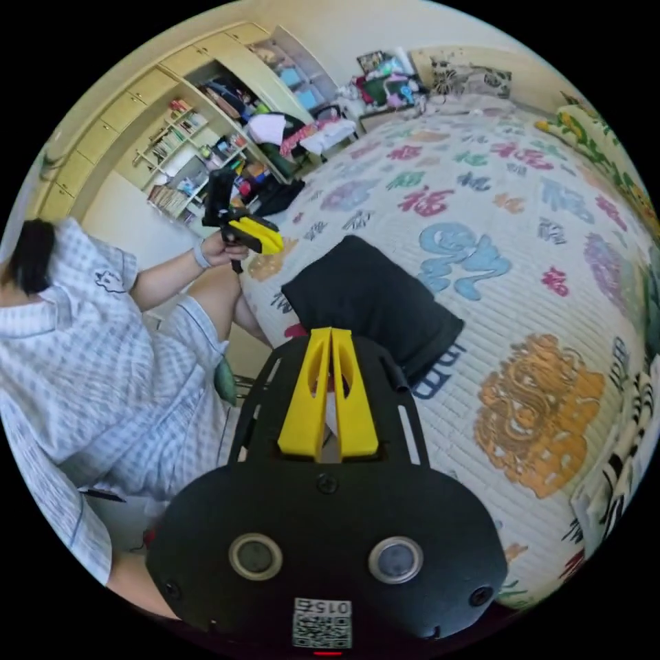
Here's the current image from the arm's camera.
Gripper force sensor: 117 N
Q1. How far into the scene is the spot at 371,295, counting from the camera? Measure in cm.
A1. 26.9 centimetres

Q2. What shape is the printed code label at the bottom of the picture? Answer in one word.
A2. Rectangular

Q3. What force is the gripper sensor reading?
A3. The gripper force sensor reads 117 N.

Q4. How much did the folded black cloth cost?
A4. I can't tell what the black cloth cost from a photo.

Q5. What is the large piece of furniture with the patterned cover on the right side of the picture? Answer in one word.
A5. Bed

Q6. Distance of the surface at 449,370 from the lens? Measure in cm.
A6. 19.5 centimetres

